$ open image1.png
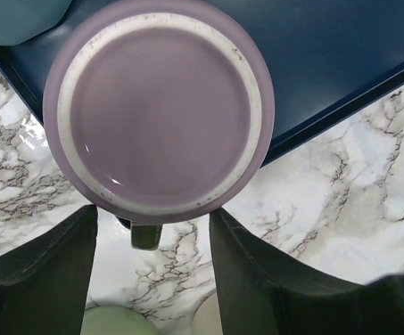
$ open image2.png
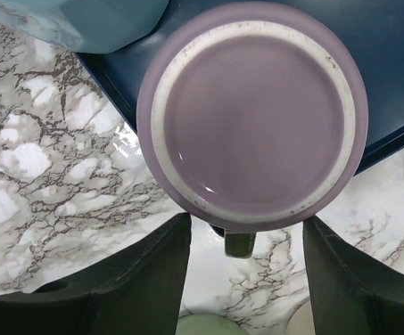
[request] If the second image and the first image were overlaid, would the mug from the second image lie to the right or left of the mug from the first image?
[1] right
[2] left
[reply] 1
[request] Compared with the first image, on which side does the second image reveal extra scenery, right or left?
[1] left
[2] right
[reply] 1
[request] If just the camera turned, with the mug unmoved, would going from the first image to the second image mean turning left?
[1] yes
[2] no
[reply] 1
